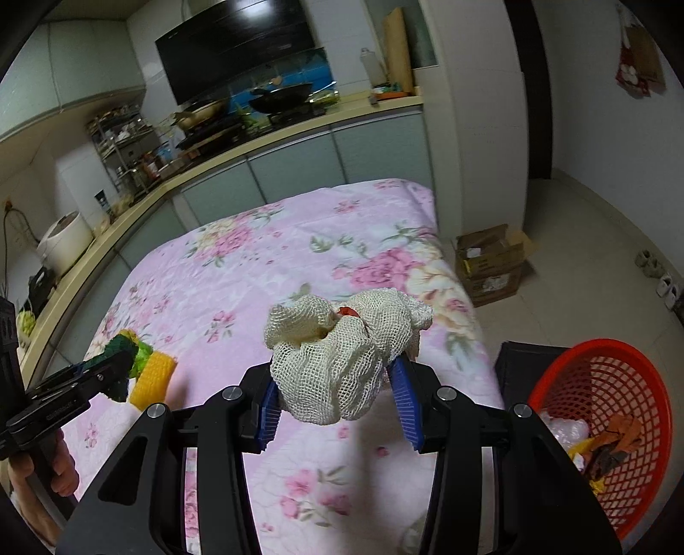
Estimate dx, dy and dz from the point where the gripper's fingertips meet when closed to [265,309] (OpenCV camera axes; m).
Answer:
(-0.084, -0.004, 0.158)

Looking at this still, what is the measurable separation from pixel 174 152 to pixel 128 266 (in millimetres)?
914

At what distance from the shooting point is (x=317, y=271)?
1.009 feet

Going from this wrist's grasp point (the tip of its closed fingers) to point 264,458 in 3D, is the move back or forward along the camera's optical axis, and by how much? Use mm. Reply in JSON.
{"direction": "forward", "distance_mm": 34}

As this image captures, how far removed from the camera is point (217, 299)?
13.03 inches

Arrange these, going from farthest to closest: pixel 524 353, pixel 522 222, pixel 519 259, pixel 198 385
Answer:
1. pixel 522 222
2. pixel 519 259
3. pixel 524 353
4. pixel 198 385

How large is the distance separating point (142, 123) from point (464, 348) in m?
1.844

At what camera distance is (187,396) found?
22.5 centimetres

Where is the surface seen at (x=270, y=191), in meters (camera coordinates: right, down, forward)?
(-0.298, -0.385, 1.069)

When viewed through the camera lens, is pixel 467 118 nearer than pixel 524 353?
No

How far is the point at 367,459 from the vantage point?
5.73 inches

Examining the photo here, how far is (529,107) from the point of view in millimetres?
1239

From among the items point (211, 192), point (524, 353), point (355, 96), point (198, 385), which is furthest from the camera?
point (355, 96)

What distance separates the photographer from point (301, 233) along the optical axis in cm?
38.6

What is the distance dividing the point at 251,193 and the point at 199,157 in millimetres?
500

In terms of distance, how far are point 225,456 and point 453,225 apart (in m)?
1.127

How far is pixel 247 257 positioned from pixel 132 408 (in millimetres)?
278

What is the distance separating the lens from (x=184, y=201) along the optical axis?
1.049 metres

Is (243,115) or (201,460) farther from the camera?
(243,115)

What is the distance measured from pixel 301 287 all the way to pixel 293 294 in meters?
0.012

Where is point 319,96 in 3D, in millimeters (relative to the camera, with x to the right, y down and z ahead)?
(-112, -1047, 1223)

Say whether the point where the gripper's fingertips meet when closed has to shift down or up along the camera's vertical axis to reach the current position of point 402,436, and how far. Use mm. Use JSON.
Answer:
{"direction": "down", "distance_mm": 68}

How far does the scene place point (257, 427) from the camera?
0.065 m

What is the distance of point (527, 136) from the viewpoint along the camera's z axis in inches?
26.19

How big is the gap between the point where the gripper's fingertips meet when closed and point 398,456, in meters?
0.088

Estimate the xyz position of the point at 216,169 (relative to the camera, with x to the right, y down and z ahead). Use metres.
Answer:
(-0.530, -0.481, 0.977)

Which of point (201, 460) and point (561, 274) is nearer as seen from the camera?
point (201, 460)
